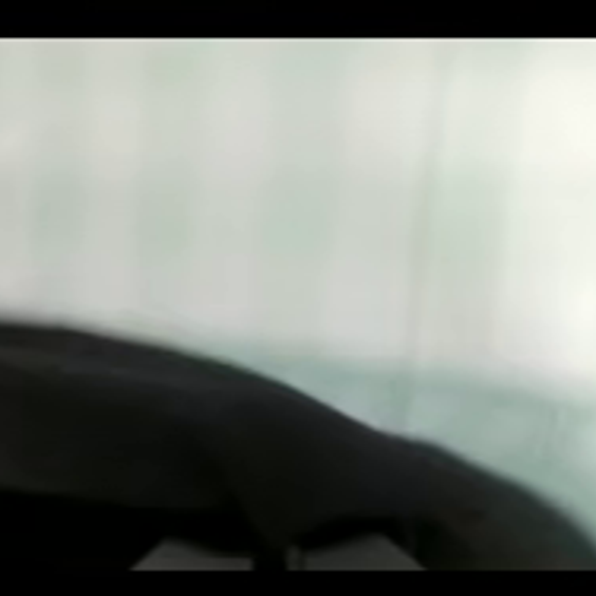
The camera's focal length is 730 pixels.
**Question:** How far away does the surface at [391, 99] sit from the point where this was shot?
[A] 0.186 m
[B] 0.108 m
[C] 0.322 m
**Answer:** [C]

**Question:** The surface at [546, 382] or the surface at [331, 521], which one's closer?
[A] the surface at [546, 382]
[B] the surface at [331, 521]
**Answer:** [B]

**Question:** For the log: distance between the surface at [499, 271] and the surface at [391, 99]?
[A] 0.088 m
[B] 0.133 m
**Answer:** [A]

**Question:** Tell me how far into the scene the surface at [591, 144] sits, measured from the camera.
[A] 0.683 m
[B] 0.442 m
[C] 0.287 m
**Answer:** [C]

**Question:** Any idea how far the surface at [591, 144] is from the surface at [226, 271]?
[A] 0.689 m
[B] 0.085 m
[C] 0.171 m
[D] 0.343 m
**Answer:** [C]

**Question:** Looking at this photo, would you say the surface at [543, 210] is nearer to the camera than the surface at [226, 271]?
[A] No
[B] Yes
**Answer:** [B]

